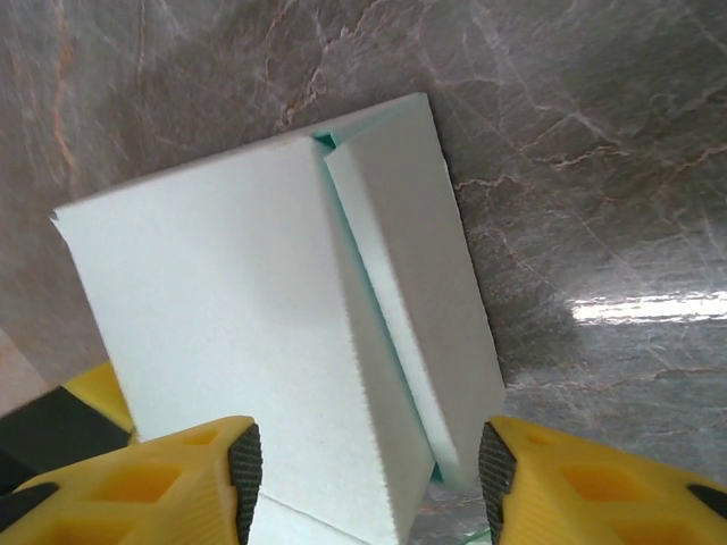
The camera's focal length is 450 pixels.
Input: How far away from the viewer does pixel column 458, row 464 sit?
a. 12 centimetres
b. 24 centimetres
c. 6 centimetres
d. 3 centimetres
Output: a
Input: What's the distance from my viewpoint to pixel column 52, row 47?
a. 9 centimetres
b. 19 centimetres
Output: b
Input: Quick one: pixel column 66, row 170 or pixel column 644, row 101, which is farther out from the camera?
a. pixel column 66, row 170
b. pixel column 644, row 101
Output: a
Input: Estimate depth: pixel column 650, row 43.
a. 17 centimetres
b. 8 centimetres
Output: b
